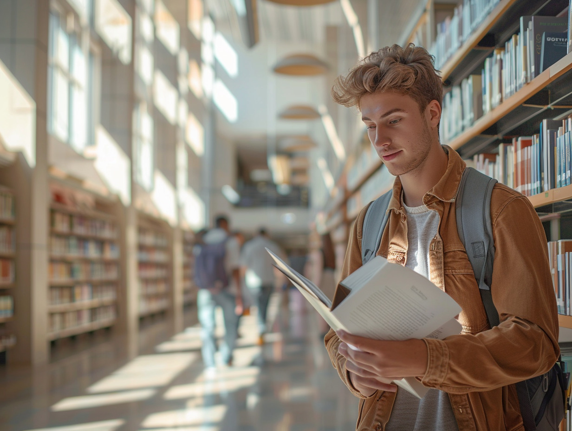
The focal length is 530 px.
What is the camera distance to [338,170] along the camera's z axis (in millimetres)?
14148

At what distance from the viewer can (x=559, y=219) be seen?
85.4 inches

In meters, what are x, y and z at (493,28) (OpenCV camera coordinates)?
(0.92, -0.83, 2.35)

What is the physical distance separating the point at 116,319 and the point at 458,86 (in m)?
8.31

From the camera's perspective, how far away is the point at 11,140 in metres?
6.16

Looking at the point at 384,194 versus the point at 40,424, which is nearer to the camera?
the point at 384,194

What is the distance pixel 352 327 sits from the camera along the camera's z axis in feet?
3.34

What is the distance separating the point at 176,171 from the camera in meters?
15.2

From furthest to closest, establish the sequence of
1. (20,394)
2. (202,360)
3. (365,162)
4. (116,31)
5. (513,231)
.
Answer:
(116,31)
(365,162)
(202,360)
(20,394)
(513,231)

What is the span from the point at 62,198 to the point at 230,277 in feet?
10.2

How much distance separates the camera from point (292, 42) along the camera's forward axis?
24.1 meters

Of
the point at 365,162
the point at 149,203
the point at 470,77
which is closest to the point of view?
the point at 470,77

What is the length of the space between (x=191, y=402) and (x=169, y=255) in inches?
401

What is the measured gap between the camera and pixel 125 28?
10.3 m

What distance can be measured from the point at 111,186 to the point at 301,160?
16.1 m

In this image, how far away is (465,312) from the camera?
3.88 ft

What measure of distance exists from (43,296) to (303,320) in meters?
6.07

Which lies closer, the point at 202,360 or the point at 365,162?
the point at 202,360

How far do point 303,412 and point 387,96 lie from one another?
3.40 metres

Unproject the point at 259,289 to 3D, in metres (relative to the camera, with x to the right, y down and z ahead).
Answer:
(-0.41, 1.14, 8.19)

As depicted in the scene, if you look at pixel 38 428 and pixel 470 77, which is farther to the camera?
pixel 38 428

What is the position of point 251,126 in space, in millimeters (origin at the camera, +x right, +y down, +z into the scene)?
(-1613, -4224, 24984)

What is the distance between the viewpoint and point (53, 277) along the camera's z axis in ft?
24.8
